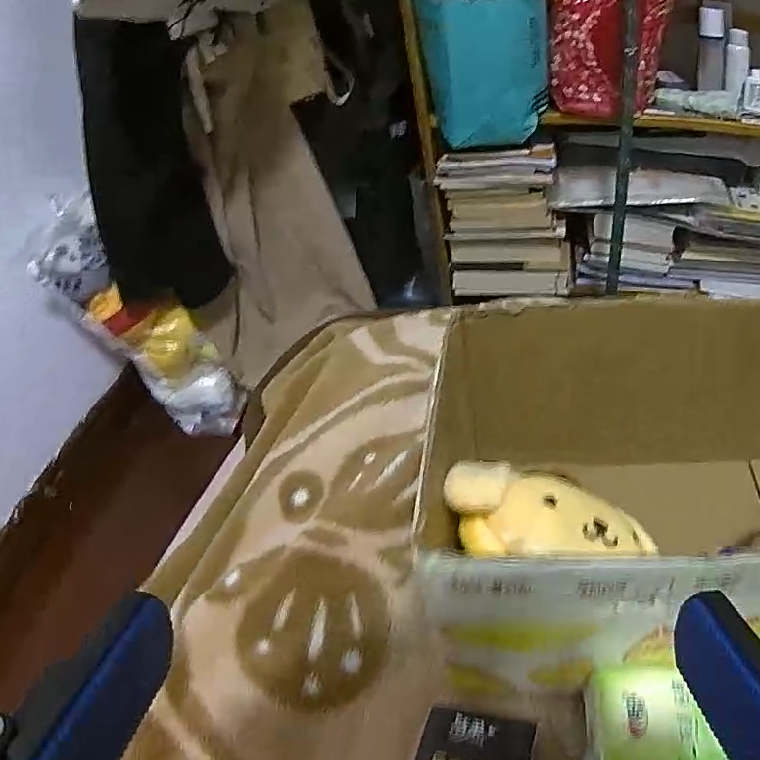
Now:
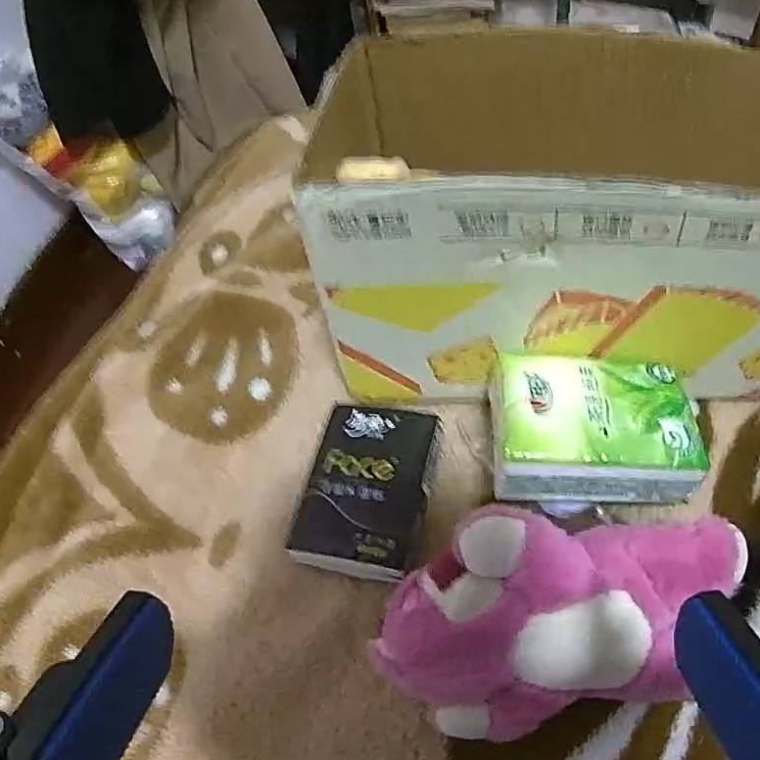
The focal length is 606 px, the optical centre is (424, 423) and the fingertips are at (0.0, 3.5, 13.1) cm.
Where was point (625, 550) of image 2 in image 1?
out of view
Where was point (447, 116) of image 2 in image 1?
[539, 390]
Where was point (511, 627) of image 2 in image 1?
out of view
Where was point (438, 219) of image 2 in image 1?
[558, 588]
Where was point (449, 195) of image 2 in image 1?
[572, 573]
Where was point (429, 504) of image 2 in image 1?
out of view
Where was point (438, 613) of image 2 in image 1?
out of view
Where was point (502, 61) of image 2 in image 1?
[593, 332]
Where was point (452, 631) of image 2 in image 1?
out of view
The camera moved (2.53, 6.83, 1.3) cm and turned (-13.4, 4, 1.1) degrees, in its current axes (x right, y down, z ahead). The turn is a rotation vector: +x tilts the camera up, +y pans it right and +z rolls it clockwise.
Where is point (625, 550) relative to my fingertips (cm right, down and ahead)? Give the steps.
In image 1: out of view, so can't triangulate
Estimated depth: about 17.0 cm
Right of the camera: about 6.0 cm
Down from the camera: about 3.8 cm
Offset = (right, down, depth) - fingertips = (6.0, 3.8, 17.0) - (0.0, 3.5, 13.1) = (6.0, 0.3, 3.9) cm
Between the fingers? no
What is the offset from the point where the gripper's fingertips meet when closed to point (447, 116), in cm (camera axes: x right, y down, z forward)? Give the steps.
In image 1: (539, 390)
Lens distortion: too large to triangulate
Estimated depth: about 28.0 cm
Right of the camera: about 1.2 cm
Down from the camera: about -15.7 cm
Offset = (right, down, depth) - fingertips = (1.2, -15.7, 28.0) - (0.0, 3.5, 13.1) = (1.2, -19.2, 14.9) cm
Between the fingers? no
